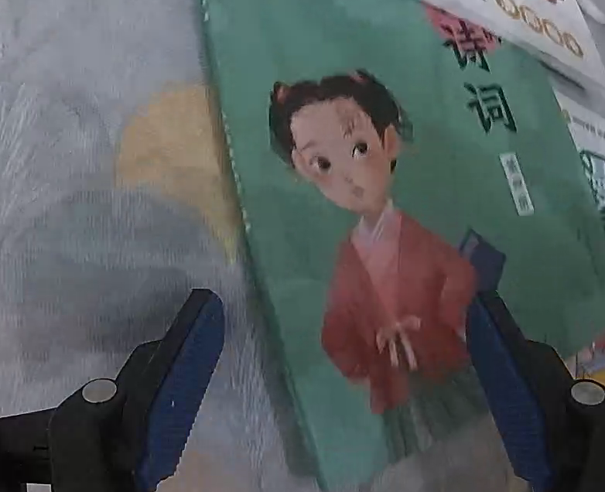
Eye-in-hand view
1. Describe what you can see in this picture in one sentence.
A green book with Chinese characters and a drawing of a child in a red jacket lies on a patterned grey cloth, with other printed items at the right and two black-and-blue gripper fingers in the foreground.
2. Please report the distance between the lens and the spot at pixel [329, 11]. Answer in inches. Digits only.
6.1
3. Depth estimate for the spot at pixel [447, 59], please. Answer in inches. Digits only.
6.9
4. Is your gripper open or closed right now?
Your gripper is open.
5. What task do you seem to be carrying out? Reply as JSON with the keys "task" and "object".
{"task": "probably reaching to pick up or move a book", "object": "green book with an illustrated cover"}
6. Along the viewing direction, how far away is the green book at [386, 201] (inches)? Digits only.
5.8
